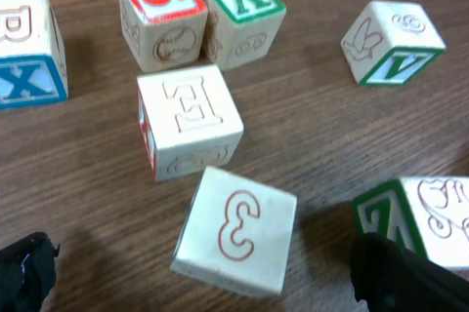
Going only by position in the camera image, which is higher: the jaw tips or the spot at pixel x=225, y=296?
The jaw tips are higher in the camera image.
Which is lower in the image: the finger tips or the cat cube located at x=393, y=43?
In the image, the finger tips appear lower than the cat cube located at x=393, y=43.
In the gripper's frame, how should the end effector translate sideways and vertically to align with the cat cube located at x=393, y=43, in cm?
The sideways and vertical offset from the gripper's axis to the cat cube located at x=393, y=43 is 8.6 centimetres right and 4.7 centimetres up.
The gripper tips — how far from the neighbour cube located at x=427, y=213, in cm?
The fingertips are 7.5 centimetres from the neighbour cube located at x=427, y=213.
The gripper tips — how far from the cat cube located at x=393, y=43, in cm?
The fingertips are 12.7 centimetres from the cat cube located at x=393, y=43.
